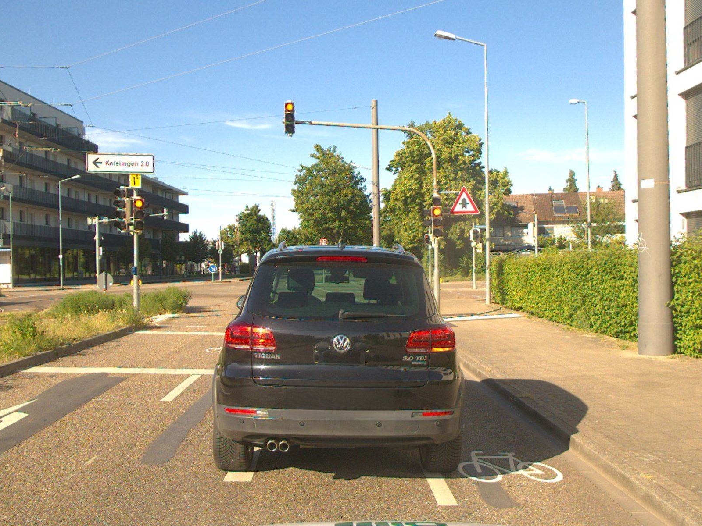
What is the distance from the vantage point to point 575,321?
49.1 feet

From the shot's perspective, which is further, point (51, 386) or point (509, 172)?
point (509, 172)

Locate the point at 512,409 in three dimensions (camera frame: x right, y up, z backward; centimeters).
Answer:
(175, -152, -769)

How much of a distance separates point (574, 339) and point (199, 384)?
7.32 metres

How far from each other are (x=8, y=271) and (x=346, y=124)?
1848 inches

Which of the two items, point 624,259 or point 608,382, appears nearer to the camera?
point 608,382

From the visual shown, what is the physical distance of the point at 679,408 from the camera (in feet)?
22.7

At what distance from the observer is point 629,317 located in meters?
12.7

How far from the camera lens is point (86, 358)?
11265mm

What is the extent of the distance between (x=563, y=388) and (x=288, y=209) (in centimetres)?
6243

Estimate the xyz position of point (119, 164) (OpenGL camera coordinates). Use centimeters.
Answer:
(-626, 254, -1918)

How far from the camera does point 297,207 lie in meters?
68.1

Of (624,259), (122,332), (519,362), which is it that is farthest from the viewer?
(122,332)

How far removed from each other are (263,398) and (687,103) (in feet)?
54.2

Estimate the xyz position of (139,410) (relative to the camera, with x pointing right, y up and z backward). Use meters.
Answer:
(-2.21, -1.47, -7.42)

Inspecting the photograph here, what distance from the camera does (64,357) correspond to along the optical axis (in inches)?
448

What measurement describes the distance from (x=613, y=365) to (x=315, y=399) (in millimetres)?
6417

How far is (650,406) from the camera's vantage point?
704 centimetres

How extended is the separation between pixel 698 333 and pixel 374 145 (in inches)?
1664

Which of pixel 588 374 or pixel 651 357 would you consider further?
pixel 651 357

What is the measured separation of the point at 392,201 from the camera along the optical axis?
49.8m

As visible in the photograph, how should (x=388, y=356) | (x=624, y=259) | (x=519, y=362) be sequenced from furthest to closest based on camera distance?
1. (x=624, y=259)
2. (x=519, y=362)
3. (x=388, y=356)

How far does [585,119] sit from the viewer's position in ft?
103
